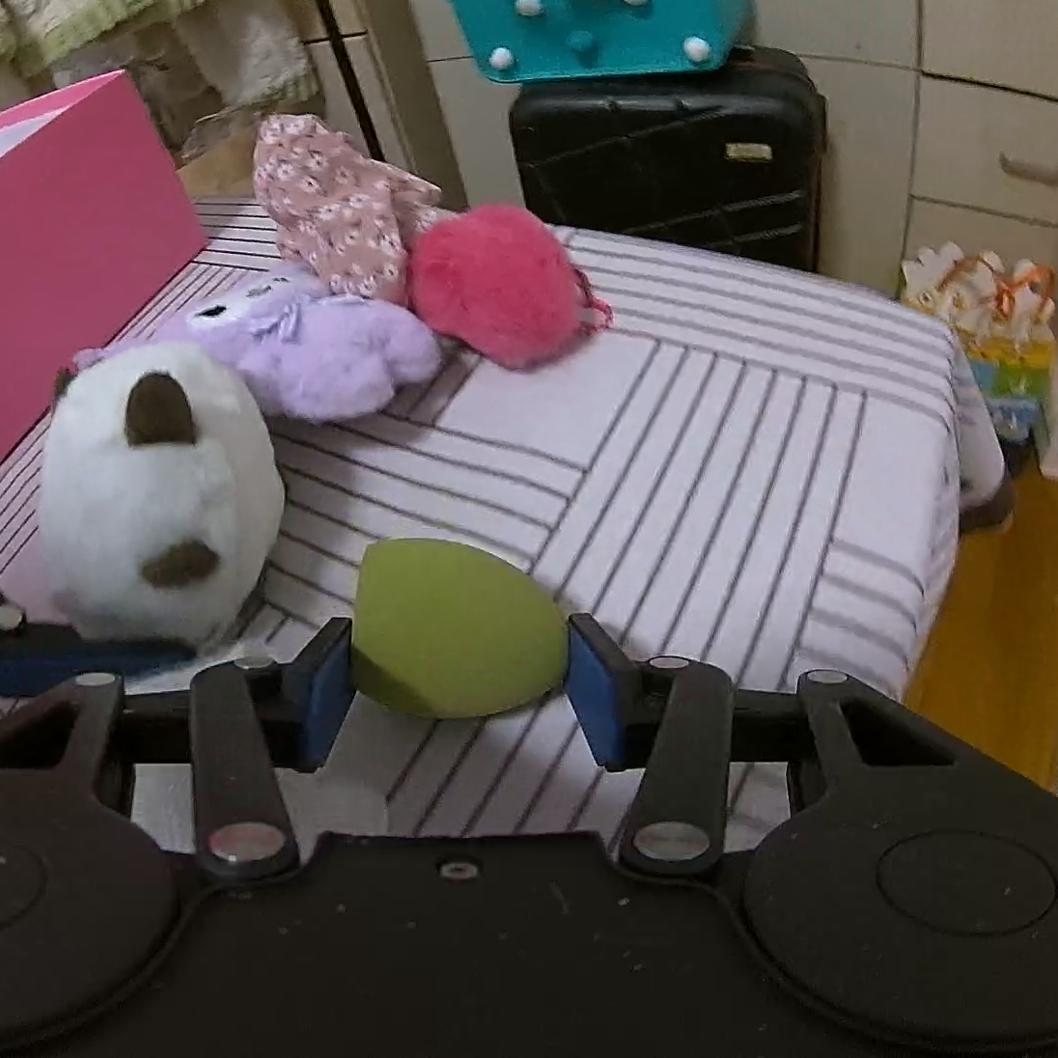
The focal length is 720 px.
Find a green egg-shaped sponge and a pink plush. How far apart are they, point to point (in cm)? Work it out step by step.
Green egg-shaped sponge: pixel (455, 632), depth ≈ 14.7 cm
Pink plush: pixel (492, 280), depth ≈ 21.6 cm
Gap in the image plane ≈ 9.3 cm
Depth gap = 21.6 - 14.7 = 6.9 cm
Distance = sqrt(gap in the image plane^2 + depth gap^2) = sqrt(9.3^2 + 6.9^2) = 11.6 cm
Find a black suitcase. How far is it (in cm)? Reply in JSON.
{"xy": [711, 162], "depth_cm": 67.0}
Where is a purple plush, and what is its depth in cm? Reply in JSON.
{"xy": [315, 354], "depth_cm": 20.4}
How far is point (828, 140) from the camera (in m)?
0.777
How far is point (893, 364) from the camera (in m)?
0.196
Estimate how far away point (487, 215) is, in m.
0.226
